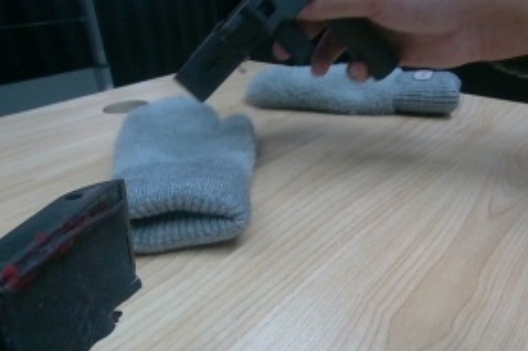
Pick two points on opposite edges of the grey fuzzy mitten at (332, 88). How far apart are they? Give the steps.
Real span: about 21.0 cm
Opposite edges: (250, 83), (459, 97)
Span in pixels = sqrt((459 - 250)^2 + (97 - 83)^2) = 209 px
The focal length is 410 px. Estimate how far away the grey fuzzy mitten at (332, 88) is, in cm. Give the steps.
Distance = focal length * real span / span in pixels = 410 * 21.0 / 209 = 41.2 cm
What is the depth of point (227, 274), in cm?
20.4
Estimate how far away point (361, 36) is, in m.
0.270
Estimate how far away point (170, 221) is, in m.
0.218
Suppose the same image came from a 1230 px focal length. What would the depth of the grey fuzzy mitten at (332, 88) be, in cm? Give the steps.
Distance = focal length * real span / span in pixels = 1230 * 21.0 / 209 = 123.6 cm
